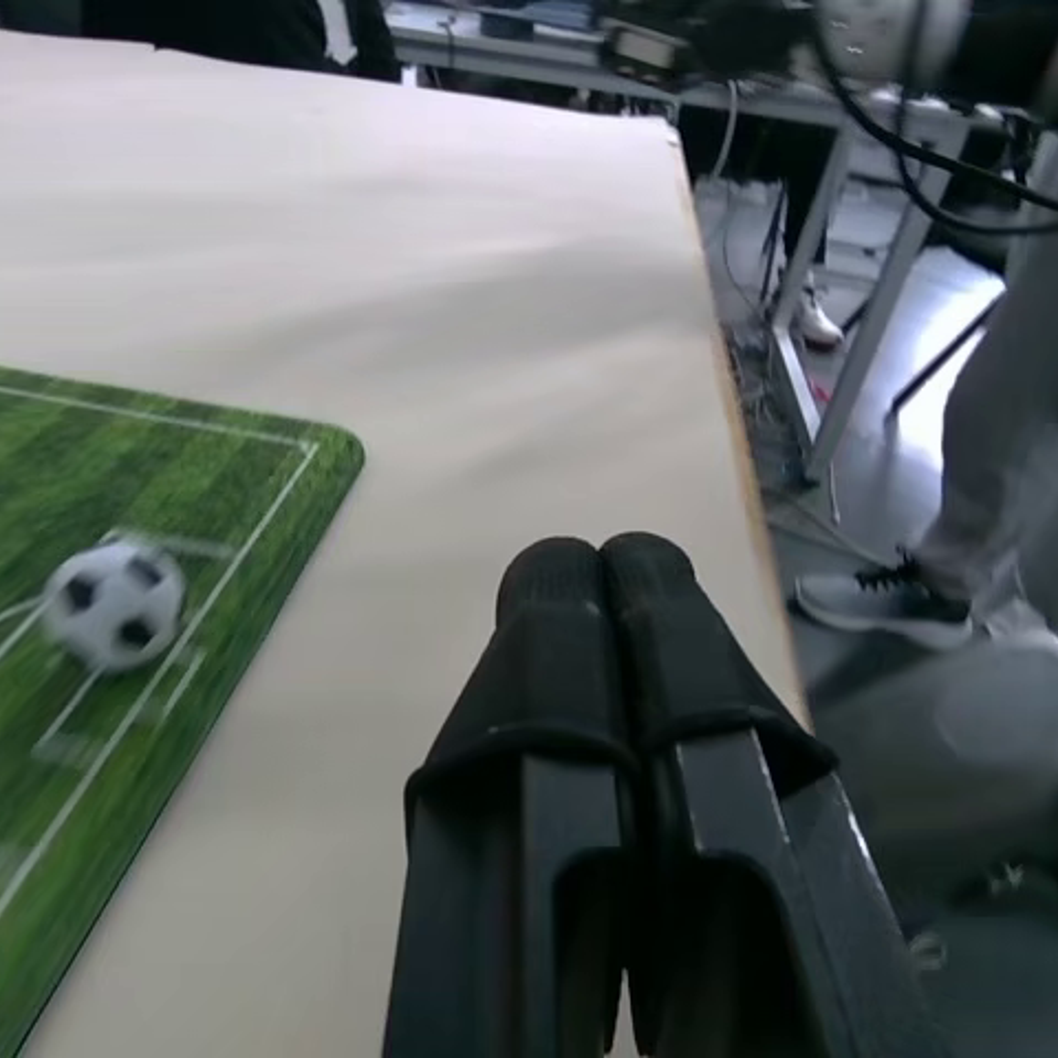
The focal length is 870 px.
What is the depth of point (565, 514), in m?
0.219
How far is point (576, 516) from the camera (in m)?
0.220
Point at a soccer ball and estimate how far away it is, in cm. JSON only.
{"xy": [113, 600], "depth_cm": 15.6}
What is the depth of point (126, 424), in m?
0.228
